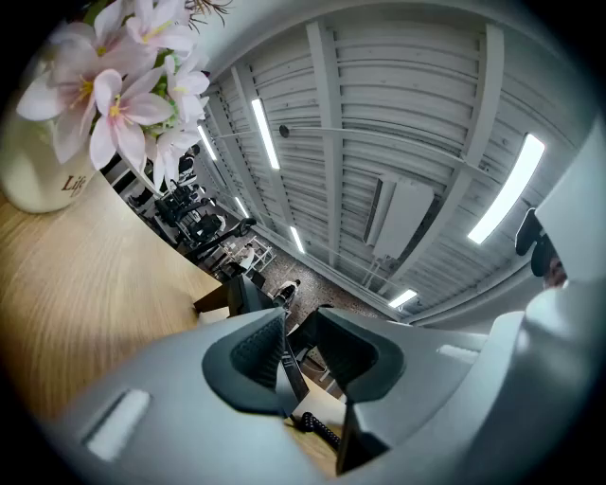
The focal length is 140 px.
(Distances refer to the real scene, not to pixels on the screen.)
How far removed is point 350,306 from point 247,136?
537.5cm

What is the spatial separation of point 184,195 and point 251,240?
8.386ft

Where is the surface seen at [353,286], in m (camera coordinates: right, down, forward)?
(1.518, 1.365, 3.984)

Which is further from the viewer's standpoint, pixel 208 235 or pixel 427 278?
pixel 208 235

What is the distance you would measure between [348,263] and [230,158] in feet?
14.975

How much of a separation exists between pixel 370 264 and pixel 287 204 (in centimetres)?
280.3

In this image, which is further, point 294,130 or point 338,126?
point 294,130

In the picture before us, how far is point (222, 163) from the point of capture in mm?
4221

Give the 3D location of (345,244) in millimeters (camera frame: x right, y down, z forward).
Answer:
(1132, 112, 3686)

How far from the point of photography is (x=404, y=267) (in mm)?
2387

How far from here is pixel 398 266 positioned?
265.4 cm

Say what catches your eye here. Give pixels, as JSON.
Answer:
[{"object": "cord", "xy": [317, 428]}]

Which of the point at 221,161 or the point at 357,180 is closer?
the point at 357,180

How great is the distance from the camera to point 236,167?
12.282 feet

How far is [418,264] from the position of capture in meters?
2.328

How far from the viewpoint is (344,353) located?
71mm

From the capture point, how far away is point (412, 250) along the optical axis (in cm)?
211.2

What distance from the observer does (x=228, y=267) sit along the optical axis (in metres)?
3.656
